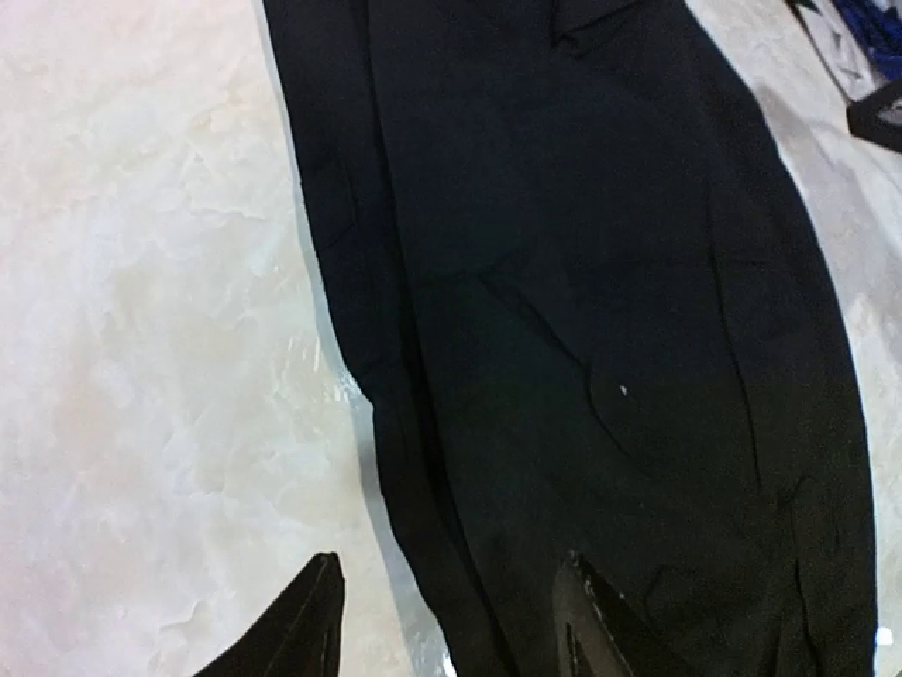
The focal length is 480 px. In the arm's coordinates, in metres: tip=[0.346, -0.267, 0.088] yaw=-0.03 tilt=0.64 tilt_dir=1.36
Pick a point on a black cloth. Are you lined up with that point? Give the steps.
Black cloth: pixel (587, 318)
Going straight down, the gripper lands at: (421, 517)
Error right in the image ≈ 0.066 m
Error up in the image ≈ 0.075 m
Image right, in the arm's axes = (cos(yaw), sin(yaw)) = (cos(-0.03), sin(-0.03)) = (1.000, -0.030)
Image up, in the arm's axes = (-sin(yaw), cos(yaw)) = (0.030, 1.000)
Move = error right × image right + error up × image up = 0.066 × (1.000, -0.030) + 0.075 × (0.030, 1.000) = (0.068, 0.073) m
Target = tip + move = (0.346, -0.267) + (0.068, 0.073) = (0.414, -0.194) m
Length of the move = √(0.068² + 0.073²) = 0.100 m
Lined up (within 0.02 m)? 0.100 ≥ 0.02, so no
